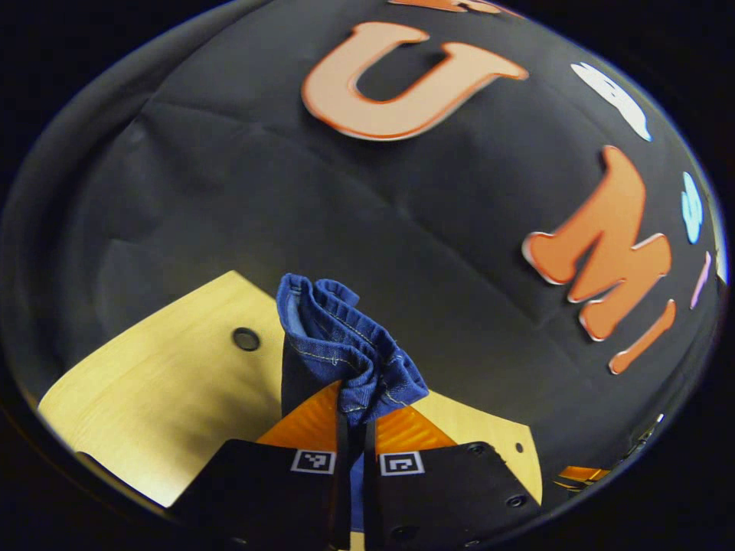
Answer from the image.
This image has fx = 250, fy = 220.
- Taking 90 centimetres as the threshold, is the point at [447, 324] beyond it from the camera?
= nope
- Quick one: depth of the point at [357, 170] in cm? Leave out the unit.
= 39.6
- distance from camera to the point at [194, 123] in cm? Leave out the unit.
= 32.4
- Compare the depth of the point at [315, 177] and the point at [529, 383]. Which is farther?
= point at [529, 383]
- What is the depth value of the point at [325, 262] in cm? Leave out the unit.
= 52.0
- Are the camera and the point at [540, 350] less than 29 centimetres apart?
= nope
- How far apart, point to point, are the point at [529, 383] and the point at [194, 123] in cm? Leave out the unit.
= 112.3
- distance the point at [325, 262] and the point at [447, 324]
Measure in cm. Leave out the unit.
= 30.9
